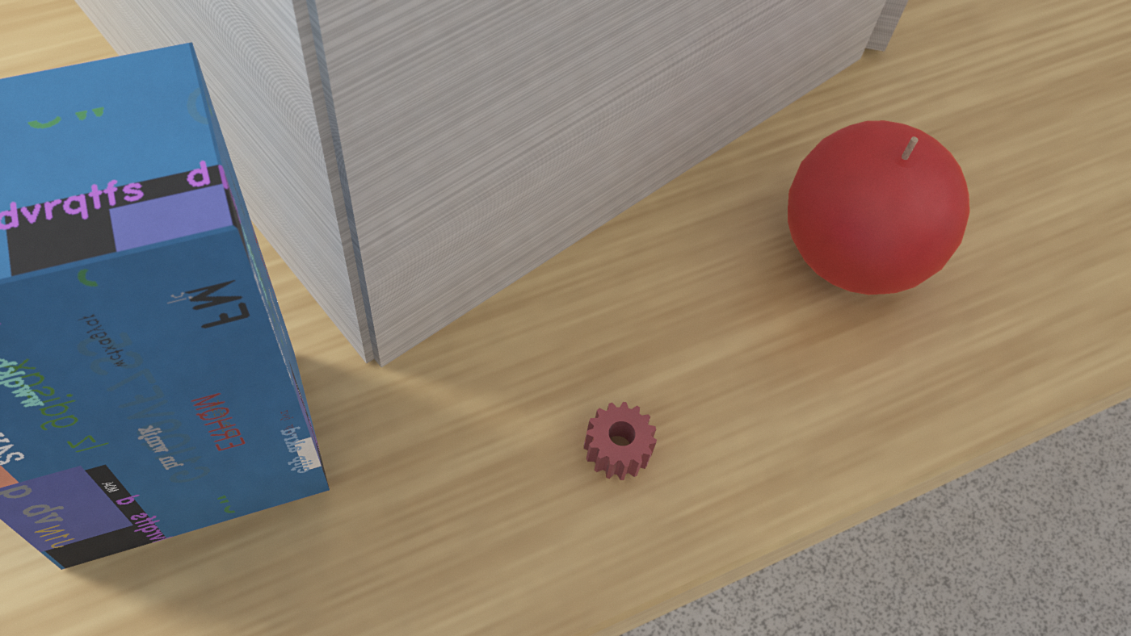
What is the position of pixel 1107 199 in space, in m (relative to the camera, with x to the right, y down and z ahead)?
(0.243, -0.053, 0.462)

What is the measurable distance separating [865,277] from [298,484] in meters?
0.222

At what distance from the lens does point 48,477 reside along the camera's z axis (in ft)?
0.957

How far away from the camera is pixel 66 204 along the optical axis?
0.227m

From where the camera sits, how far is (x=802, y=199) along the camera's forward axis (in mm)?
398

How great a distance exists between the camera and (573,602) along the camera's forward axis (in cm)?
35.5

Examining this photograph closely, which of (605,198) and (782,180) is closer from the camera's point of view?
(605,198)

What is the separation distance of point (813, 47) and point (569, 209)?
13.8 centimetres

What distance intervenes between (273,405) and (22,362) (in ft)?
0.243

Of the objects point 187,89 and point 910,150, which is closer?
point 187,89

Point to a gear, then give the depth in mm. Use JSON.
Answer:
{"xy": [625, 428], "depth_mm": 380}

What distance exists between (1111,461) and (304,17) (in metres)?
1.130

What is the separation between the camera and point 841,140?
39.5 cm

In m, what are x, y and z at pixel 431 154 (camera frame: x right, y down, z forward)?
(-0.041, -0.050, 0.313)

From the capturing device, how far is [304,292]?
16.08 inches

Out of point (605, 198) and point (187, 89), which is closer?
point (187, 89)

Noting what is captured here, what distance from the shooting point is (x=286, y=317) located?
402 mm

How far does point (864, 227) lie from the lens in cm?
38.0
